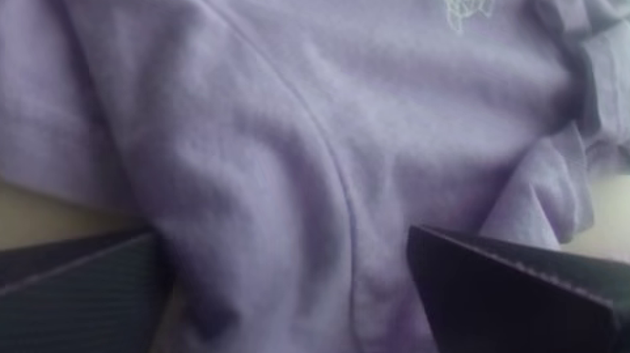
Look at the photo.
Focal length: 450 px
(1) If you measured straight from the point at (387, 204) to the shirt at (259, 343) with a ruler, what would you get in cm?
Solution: That's roughly 6 cm.
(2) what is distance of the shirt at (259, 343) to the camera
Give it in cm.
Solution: It's roughly 11 cm from the lens.
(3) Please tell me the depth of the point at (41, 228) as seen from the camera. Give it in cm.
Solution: Somewhere near 11 cm.
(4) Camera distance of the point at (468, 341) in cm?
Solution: The depth is 9 cm.
